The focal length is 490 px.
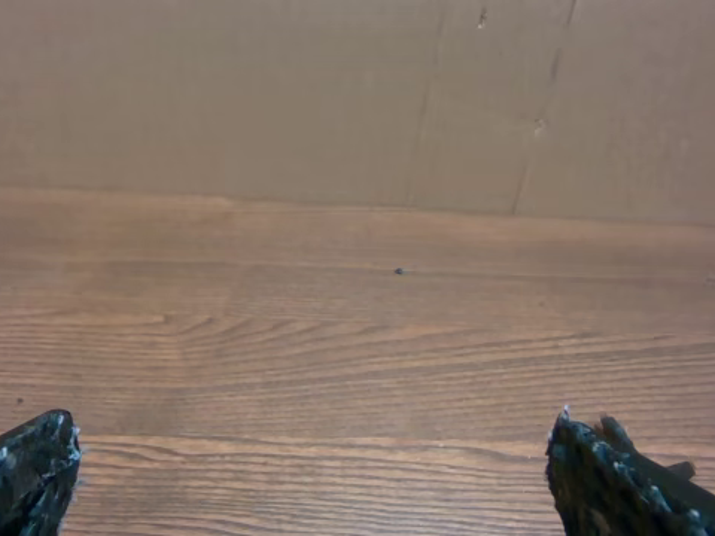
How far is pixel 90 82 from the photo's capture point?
20.61 inches

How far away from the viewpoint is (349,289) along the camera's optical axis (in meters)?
0.452

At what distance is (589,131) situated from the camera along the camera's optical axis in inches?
24.49

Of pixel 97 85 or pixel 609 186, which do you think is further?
pixel 609 186

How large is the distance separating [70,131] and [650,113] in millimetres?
703

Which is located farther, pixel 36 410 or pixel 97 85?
pixel 97 85

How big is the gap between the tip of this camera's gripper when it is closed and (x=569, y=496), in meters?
0.048

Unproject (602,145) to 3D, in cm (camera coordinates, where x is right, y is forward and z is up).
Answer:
(30.8, 63.3, 15.5)

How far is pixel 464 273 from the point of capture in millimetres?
504

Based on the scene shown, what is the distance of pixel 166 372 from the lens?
0.329 metres

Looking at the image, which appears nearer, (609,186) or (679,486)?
(679,486)

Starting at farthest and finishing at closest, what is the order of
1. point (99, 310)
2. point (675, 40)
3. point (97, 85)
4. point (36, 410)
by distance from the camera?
point (675, 40)
point (97, 85)
point (99, 310)
point (36, 410)

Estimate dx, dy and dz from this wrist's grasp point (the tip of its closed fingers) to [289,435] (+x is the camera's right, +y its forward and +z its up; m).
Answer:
(-0.034, 0.203, -0.070)

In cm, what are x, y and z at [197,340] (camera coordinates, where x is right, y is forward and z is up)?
(-12.3, 36.2, -5.5)

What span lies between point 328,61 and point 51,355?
1.347 feet

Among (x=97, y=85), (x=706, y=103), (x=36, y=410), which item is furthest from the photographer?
(x=706, y=103)

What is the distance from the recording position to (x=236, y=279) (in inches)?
17.48

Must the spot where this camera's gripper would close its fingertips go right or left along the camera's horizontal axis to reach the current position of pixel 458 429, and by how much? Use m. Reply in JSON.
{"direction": "right", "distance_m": 0.073}

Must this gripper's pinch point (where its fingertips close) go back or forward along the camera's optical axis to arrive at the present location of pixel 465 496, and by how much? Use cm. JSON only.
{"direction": "forward", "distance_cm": 18.4}

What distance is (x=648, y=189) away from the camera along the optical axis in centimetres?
67.1

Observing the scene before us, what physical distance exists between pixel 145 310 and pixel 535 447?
30.7 centimetres

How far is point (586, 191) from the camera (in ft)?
2.170

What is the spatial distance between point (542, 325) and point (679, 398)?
0.361ft

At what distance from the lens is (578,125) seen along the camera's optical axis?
61.7 centimetres

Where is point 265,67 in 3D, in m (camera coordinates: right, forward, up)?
(-0.104, 0.540, 0.226)

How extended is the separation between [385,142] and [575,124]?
237mm

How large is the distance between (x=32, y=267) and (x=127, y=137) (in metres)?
0.207
